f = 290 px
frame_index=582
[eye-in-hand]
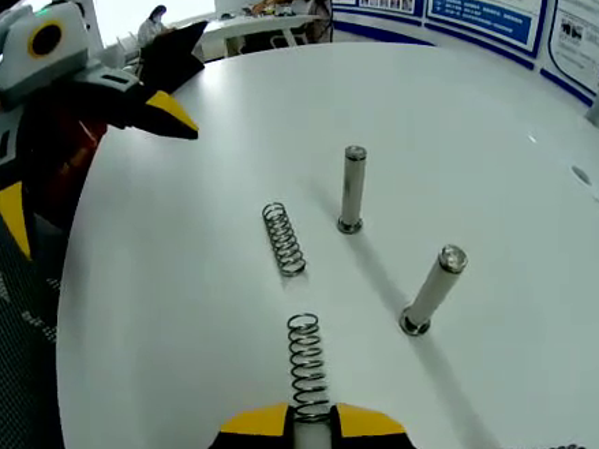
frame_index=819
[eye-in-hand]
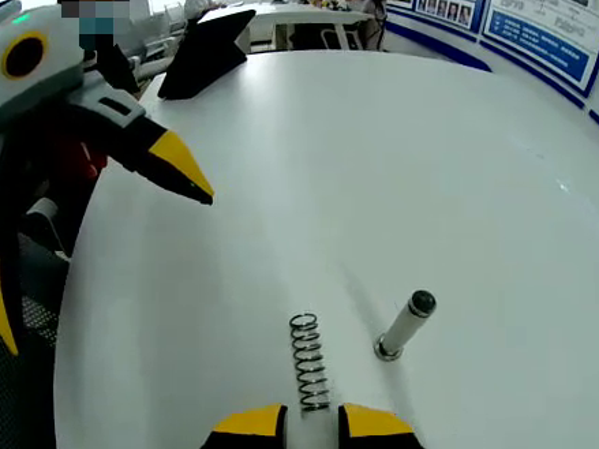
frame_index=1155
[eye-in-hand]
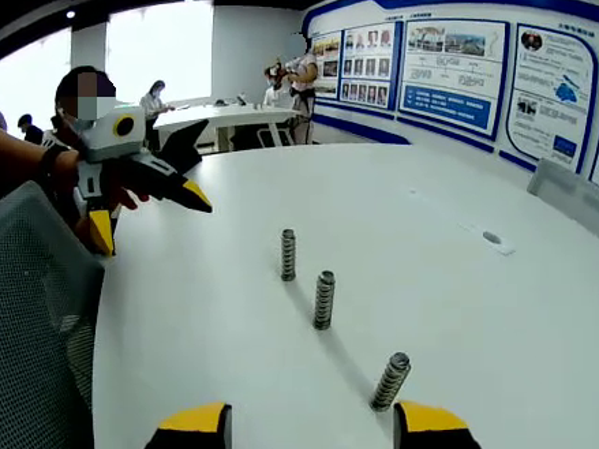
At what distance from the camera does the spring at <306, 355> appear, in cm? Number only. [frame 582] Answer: 13.3
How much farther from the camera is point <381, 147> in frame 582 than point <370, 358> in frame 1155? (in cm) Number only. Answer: 4.2
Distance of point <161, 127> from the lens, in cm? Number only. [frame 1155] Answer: 184.5
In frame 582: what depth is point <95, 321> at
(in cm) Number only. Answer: 15.1
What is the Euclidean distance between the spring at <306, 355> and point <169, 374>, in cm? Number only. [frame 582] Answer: 7.5
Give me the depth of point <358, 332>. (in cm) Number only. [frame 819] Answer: 15.8
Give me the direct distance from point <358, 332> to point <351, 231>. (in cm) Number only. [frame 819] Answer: 7.9
